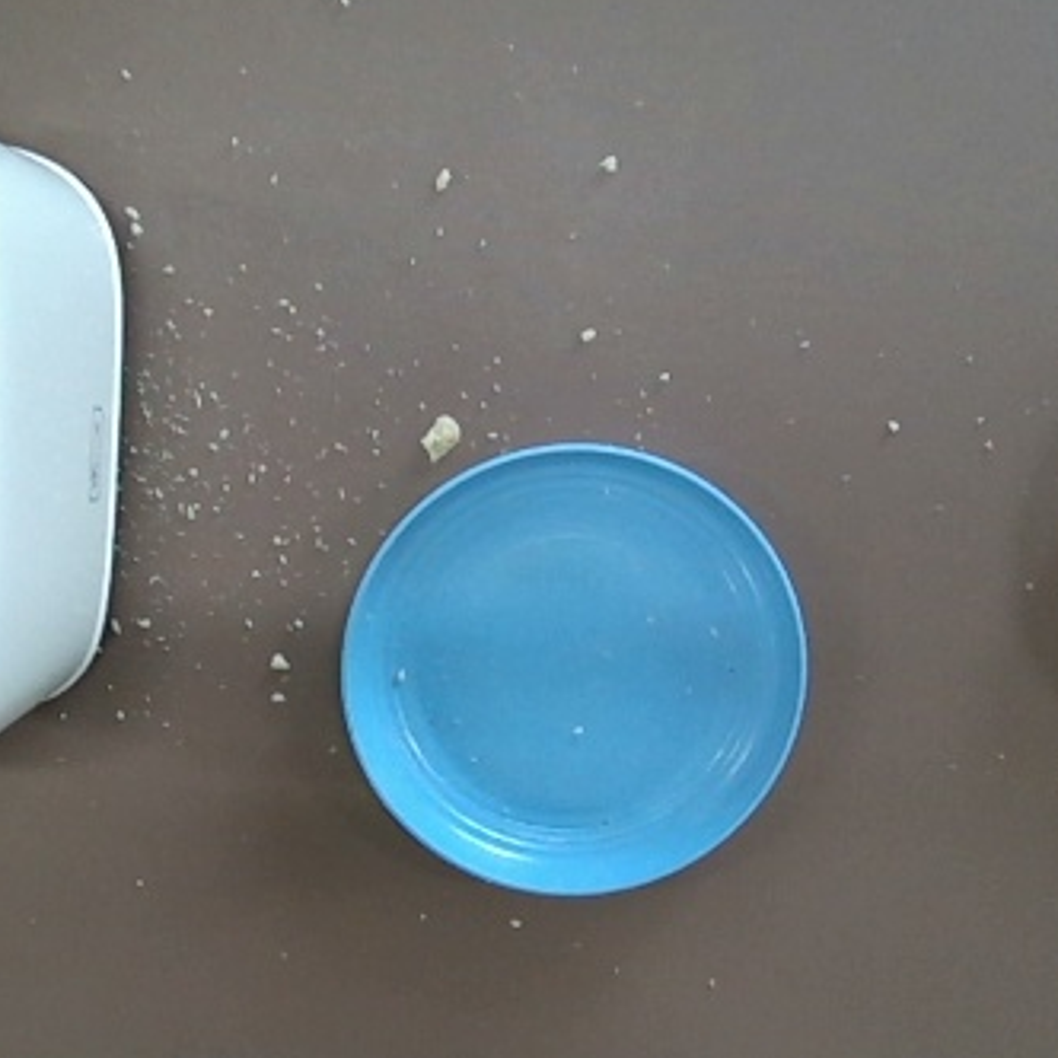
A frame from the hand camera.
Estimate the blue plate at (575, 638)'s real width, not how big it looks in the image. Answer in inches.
approx. 7.7 in
